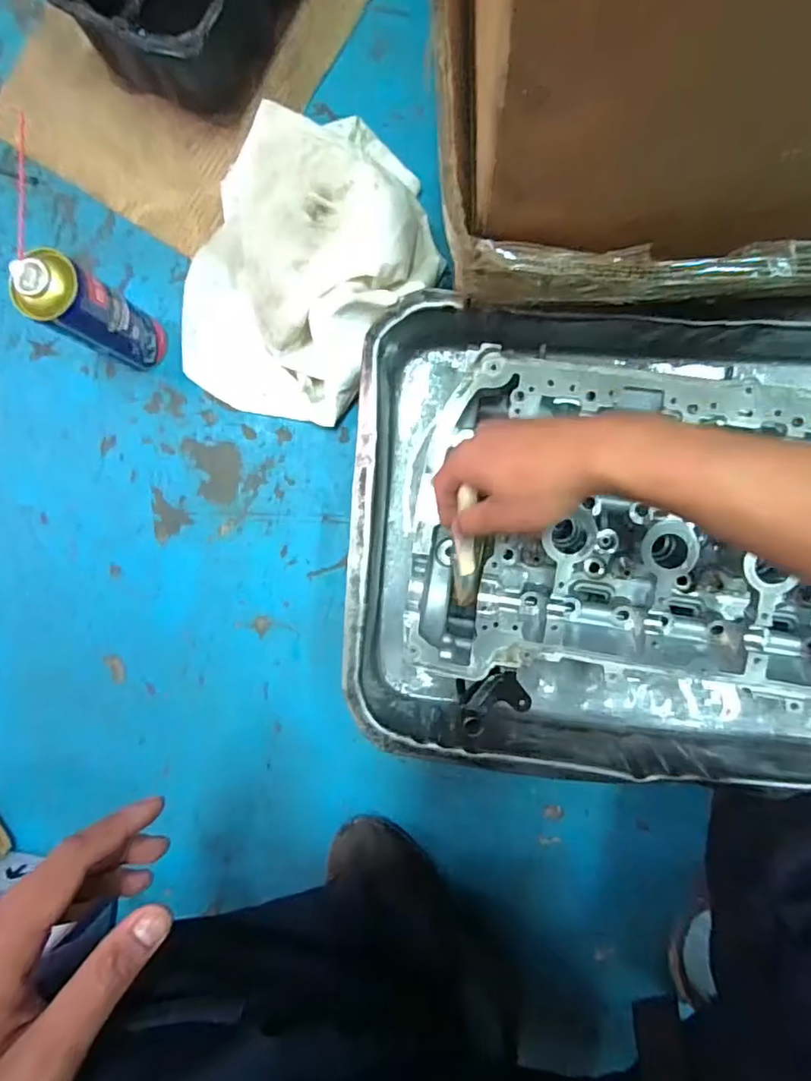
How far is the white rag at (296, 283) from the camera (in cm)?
58.2
